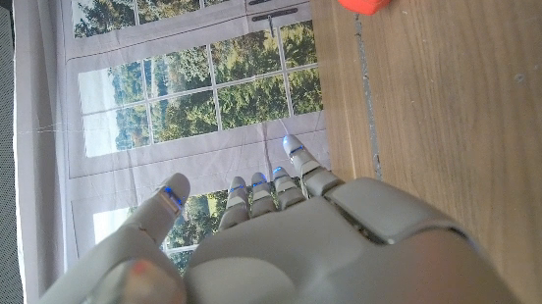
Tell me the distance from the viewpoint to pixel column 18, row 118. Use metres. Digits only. 0.570
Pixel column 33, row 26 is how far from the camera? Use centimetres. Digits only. 60.2
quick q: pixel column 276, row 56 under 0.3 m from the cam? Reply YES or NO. NO
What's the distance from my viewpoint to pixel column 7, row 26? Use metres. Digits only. 1.086
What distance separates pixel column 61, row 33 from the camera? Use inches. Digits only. 24.4
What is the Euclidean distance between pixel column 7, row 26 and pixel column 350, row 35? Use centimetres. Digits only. 174.5
